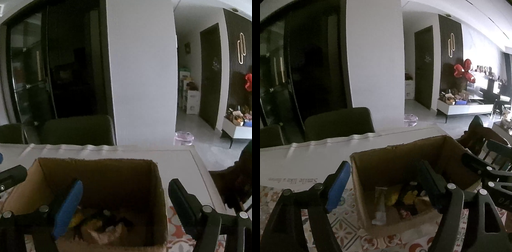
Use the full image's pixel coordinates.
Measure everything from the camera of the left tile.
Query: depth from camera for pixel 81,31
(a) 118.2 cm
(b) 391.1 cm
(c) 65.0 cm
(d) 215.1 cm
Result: a
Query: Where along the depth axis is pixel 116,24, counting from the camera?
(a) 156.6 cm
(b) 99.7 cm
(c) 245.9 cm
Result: b
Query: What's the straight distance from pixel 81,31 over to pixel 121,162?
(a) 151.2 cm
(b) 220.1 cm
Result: a
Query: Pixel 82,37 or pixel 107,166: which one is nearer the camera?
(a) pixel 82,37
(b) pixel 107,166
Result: b
